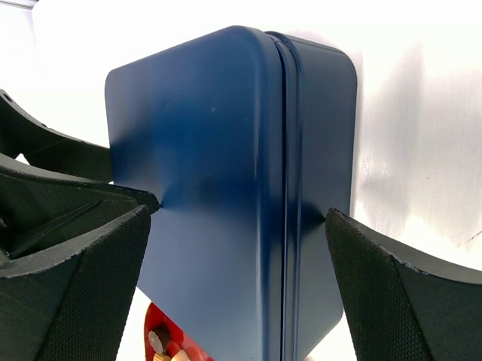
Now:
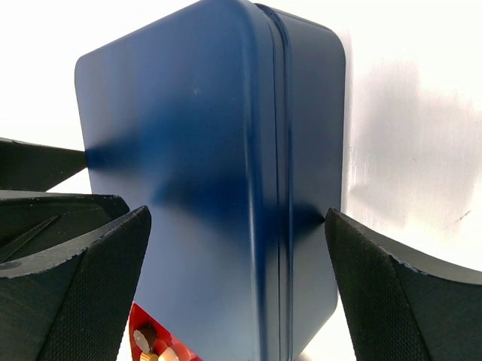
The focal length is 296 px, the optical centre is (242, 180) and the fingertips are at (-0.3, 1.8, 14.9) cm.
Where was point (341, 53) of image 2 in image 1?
[353, 74]
